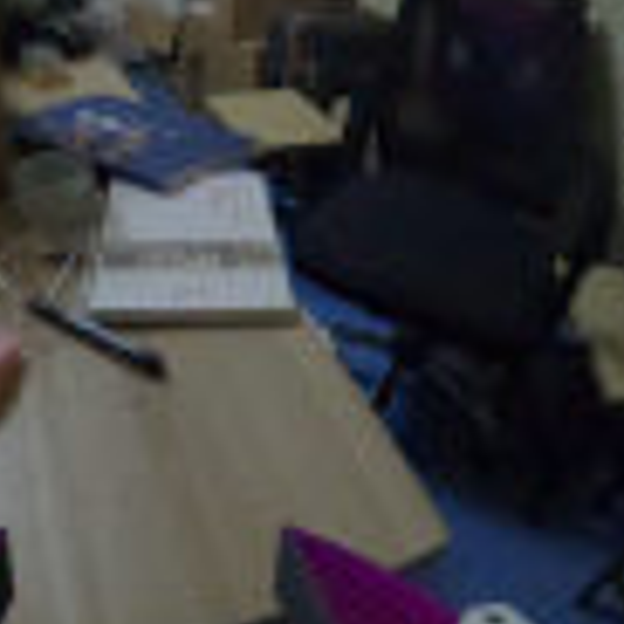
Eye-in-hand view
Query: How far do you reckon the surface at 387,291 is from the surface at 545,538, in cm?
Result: Approximately 70.3 cm.
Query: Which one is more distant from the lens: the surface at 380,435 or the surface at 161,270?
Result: Looks like the surface at 161,270.
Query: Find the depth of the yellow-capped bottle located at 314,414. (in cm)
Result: I don't see the yellow-capped bottle anywhere in the frame.
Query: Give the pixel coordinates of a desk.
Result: 154,469
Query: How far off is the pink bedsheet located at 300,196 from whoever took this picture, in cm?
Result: I can't spot any pink bedsheet.
